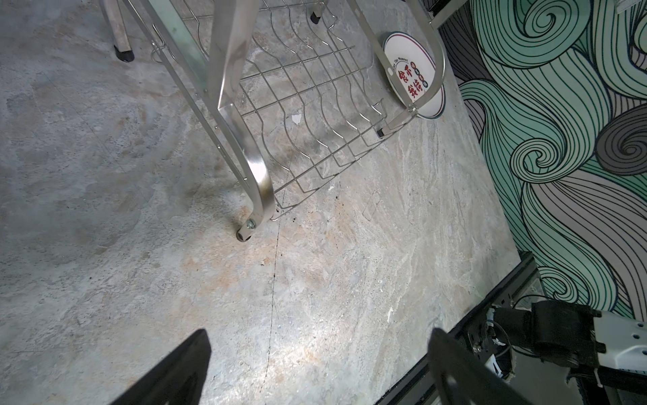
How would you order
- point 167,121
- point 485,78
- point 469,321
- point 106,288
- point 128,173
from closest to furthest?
point 106,288 → point 128,173 → point 167,121 → point 469,321 → point 485,78

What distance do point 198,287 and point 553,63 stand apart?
84.9 centimetres

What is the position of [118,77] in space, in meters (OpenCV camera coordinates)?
(-0.215, -0.132, 0.244)

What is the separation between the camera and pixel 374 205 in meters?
0.386

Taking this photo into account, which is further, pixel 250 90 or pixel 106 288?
pixel 250 90

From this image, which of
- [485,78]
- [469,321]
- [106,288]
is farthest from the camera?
[485,78]

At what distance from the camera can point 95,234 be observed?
208 millimetres

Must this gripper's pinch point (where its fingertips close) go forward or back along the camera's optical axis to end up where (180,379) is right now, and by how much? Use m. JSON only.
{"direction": "back", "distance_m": 0.021}

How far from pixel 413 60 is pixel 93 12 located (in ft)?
1.859

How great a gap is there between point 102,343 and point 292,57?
405 mm

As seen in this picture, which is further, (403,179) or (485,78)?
(485,78)

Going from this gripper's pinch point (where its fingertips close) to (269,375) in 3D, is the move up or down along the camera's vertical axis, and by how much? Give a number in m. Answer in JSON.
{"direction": "down", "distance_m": 0.123}

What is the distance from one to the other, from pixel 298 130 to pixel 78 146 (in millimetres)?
241

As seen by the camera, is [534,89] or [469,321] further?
[534,89]

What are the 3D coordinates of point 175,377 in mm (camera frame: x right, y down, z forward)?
(-45, 49, 70)

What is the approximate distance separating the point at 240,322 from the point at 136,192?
0.545ft

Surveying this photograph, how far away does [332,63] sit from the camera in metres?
0.411

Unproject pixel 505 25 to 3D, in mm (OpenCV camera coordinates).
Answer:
(489, -447, 594)

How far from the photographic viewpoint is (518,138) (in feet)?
2.034

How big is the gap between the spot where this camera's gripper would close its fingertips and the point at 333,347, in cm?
23.5

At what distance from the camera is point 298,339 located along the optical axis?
27.7 centimetres

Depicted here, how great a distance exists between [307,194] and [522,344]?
1.475 ft

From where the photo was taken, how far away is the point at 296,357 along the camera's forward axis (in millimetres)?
271

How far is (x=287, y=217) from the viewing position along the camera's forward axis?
304 mm

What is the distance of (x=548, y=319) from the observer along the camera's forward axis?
0.367 m

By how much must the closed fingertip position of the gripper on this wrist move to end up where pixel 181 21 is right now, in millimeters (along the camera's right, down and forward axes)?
(-81, -154, 40)

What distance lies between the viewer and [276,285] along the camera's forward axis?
10.96 inches
